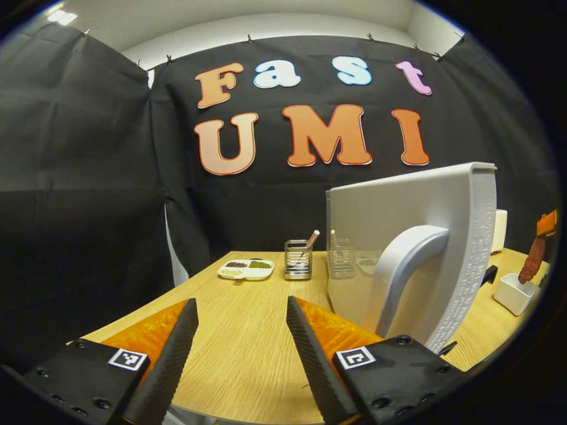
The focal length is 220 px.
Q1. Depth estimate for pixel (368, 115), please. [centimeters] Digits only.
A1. 82.9

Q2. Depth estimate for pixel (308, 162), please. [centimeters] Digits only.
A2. 87.9

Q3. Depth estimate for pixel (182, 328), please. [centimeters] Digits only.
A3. 9.6

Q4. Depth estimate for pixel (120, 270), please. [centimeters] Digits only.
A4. 59.7

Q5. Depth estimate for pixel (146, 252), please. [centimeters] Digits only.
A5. 75.4

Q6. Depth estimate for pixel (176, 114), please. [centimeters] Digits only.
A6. 89.0

